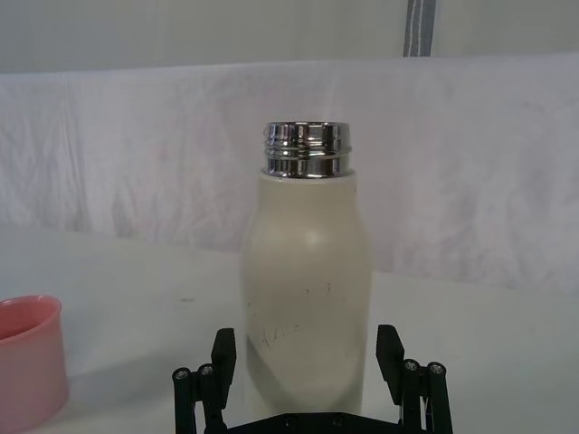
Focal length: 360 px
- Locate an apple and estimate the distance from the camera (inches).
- not in the image
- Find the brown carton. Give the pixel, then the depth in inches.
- not visible
